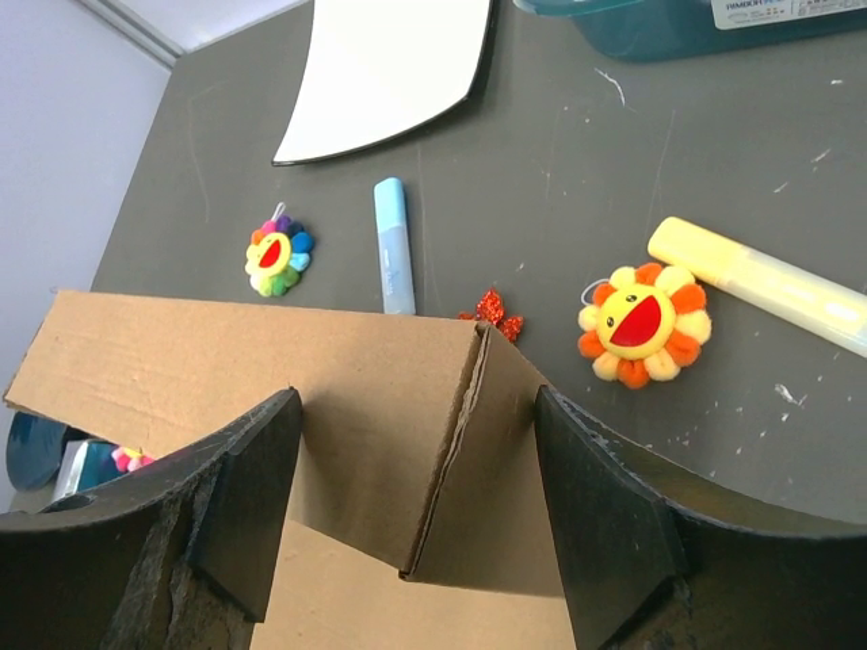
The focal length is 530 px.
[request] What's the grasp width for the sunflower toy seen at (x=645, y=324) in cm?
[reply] About 6.2 centimeters, judging by the image.
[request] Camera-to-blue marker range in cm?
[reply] 39.8 centimeters.
